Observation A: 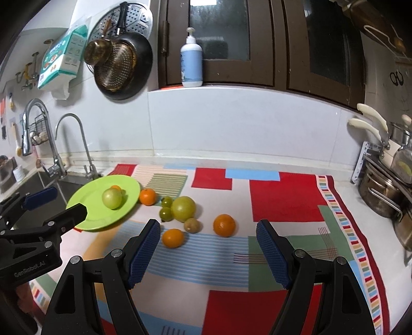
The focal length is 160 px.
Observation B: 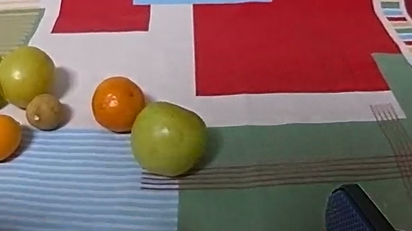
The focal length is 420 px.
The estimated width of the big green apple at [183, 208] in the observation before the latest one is 4.8 centimeters.
